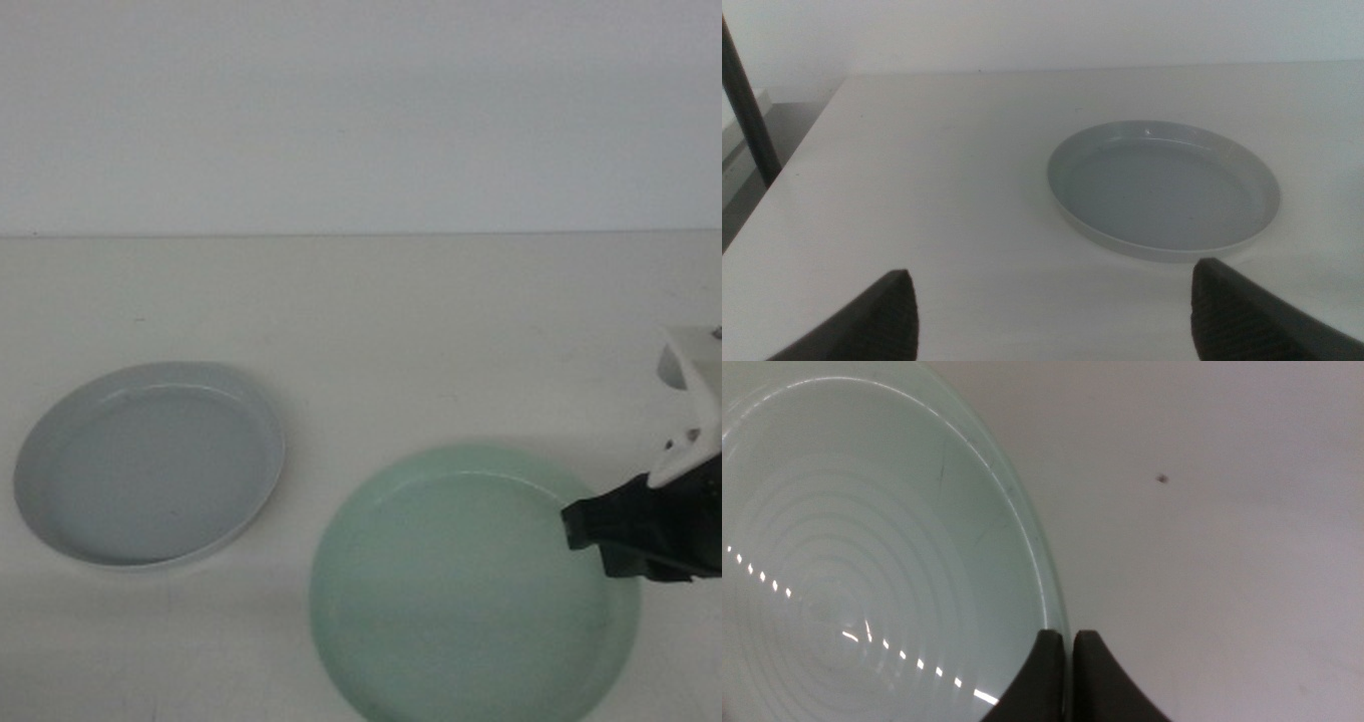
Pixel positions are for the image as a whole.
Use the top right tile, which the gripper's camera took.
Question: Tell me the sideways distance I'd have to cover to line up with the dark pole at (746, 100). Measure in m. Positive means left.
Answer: 0.248

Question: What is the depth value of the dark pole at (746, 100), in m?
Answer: 0.376

